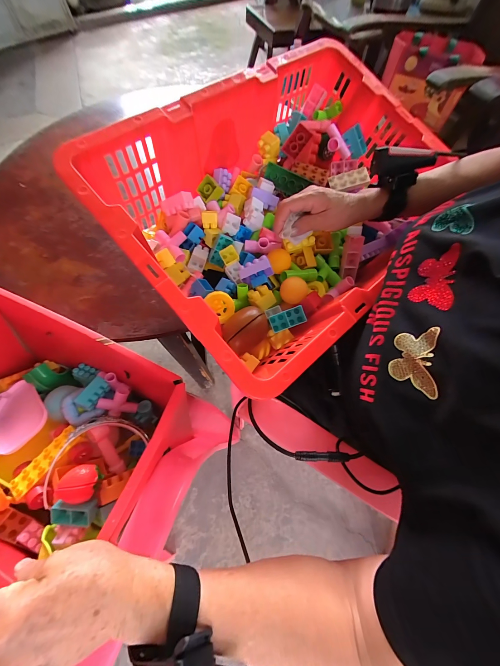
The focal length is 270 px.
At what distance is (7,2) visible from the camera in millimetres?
1583

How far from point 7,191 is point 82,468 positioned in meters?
0.65

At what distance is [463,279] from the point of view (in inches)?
8.47

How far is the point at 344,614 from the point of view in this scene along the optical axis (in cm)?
22.3

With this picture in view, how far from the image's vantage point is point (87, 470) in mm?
340

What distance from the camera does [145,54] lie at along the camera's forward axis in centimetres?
171.2

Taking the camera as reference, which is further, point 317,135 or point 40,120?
point 40,120

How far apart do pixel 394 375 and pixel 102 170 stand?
0.40 m

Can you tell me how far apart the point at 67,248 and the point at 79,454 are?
1.252ft

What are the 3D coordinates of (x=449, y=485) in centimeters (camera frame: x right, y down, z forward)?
(14.5, 11.1, 19.4)

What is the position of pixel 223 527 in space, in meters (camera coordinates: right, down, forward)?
(-0.074, 0.555, 0.758)

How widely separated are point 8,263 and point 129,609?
0.58 meters

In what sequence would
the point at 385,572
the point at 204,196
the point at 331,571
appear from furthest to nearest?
the point at 204,196 > the point at 331,571 > the point at 385,572

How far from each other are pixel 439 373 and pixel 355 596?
0.683 feet

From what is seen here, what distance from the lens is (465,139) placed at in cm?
84.1

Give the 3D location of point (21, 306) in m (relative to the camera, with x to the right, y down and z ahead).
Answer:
(-0.333, -0.038, 0.387)

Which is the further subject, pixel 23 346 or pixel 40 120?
pixel 40 120

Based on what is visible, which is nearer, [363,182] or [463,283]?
[463,283]

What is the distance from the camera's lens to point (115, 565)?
20.5cm

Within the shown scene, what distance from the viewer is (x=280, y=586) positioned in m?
0.23

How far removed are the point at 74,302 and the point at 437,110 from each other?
1164 millimetres

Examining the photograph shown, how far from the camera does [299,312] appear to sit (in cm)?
36.5

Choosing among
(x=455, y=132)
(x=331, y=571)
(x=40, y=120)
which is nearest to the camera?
(x=331, y=571)
